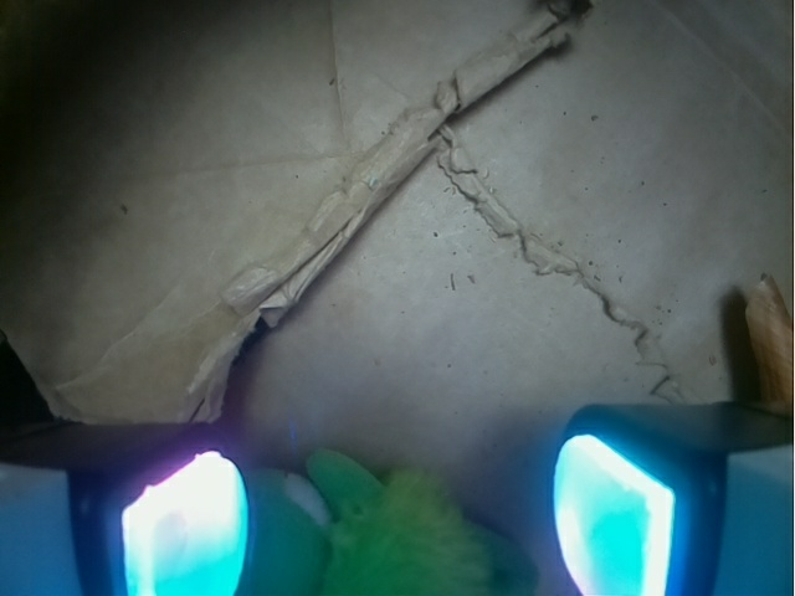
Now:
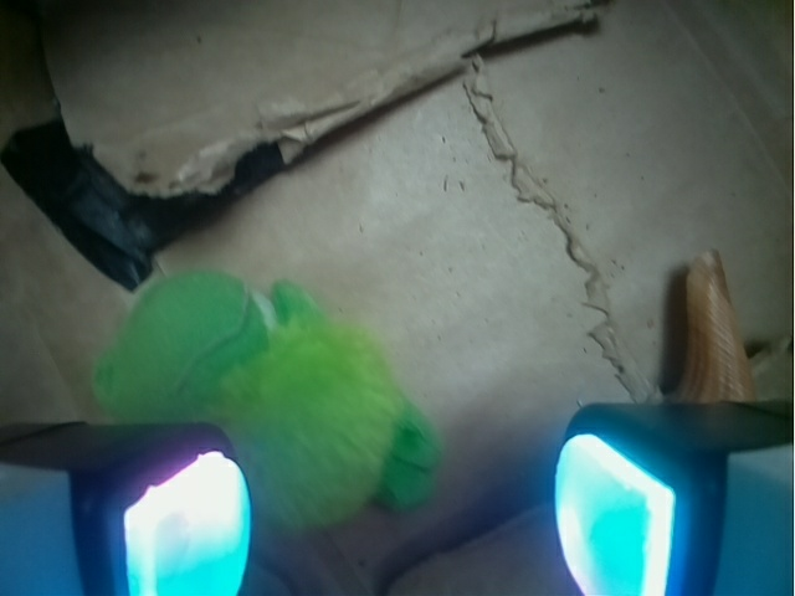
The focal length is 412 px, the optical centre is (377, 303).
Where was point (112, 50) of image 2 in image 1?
[34, 248]
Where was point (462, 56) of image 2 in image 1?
[430, 138]
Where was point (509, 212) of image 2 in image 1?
[532, 291]
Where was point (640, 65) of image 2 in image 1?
[629, 72]
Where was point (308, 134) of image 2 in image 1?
[289, 297]
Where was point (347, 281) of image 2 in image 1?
[380, 420]
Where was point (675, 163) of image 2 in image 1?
[695, 175]
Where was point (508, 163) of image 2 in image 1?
[515, 238]
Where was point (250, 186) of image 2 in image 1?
[242, 354]
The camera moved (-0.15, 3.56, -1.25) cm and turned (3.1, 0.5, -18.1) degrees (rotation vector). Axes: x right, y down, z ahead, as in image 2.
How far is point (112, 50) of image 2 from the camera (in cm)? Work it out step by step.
Same point in image 1: (34, 248)
Lens distortion: too large to triangulate
Depth: about 10.1 cm
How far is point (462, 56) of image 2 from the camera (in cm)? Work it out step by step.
Same point in image 1: (430, 138)
Lens distortion: too large to triangulate
Depth: about 9.9 cm
